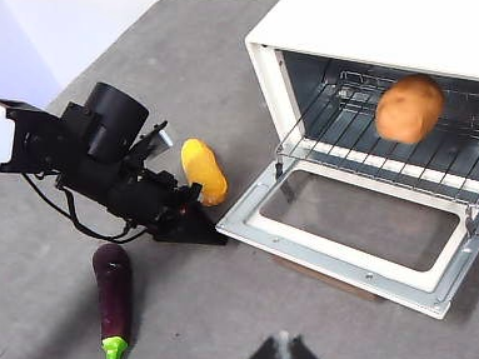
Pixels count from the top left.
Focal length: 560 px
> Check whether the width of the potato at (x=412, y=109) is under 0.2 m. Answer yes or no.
yes
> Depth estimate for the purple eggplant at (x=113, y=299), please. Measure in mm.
664 mm
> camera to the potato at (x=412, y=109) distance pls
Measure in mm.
586 mm
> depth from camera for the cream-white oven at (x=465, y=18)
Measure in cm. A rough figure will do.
54 cm
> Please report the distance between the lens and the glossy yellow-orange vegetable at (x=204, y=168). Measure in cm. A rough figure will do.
76 cm
